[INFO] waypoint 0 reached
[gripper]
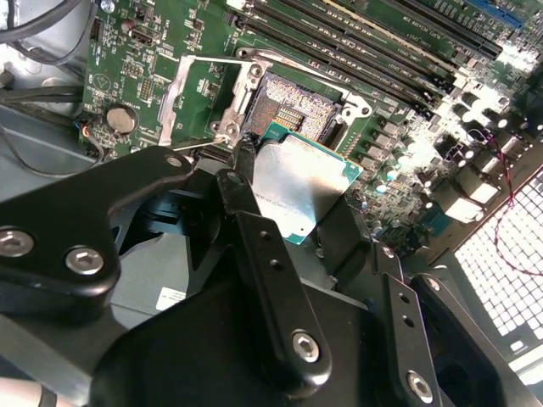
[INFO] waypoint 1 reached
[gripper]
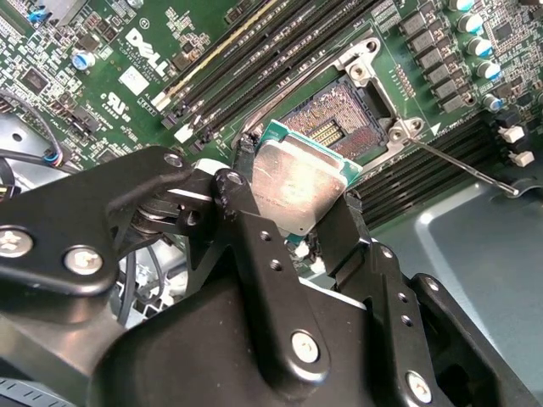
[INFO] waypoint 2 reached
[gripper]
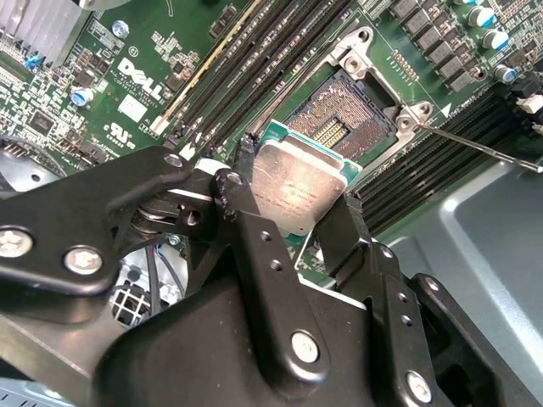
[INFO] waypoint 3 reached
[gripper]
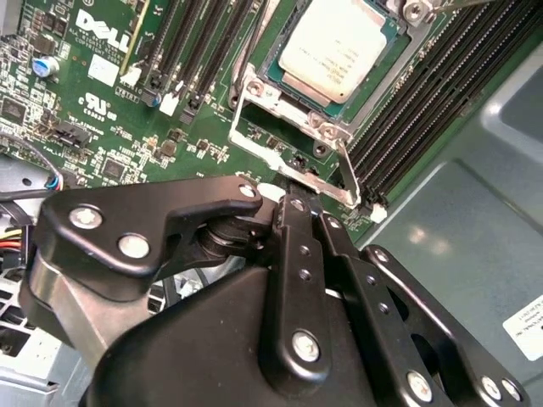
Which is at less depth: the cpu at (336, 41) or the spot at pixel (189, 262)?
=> The nearer one is the spot at pixel (189, 262).
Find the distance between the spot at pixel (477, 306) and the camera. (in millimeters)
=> I'd estimate 141 millimeters.
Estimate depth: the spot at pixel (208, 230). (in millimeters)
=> I'd say 110 millimeters.
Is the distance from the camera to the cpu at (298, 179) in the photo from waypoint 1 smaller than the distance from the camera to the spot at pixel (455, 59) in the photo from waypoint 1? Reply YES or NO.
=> YES
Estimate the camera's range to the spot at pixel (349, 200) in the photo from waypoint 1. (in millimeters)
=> Around 147 millimeters.
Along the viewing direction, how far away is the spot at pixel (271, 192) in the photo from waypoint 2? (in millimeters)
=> It's roughly 145 millimeters from the lens.
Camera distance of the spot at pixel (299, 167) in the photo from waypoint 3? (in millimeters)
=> 161 millimeters from the camera.
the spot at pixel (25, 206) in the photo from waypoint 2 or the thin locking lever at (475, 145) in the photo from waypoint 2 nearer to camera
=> The spot at pixel (25, 206) in the photo from waypoint 2 is the nearer one.
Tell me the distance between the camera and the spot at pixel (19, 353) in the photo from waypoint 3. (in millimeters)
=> It's 178 millimeters away.
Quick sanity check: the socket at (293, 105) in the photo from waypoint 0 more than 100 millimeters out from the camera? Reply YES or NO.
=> YES
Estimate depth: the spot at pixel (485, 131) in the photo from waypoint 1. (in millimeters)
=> Somewhere near 201 millimeters.
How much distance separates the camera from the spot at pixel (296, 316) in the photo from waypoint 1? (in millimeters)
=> The depth is 69 millimeters.
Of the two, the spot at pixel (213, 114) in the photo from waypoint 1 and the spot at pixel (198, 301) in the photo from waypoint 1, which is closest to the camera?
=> Going with the spot at pixel (198, 301) in the photo from waypoint 1.
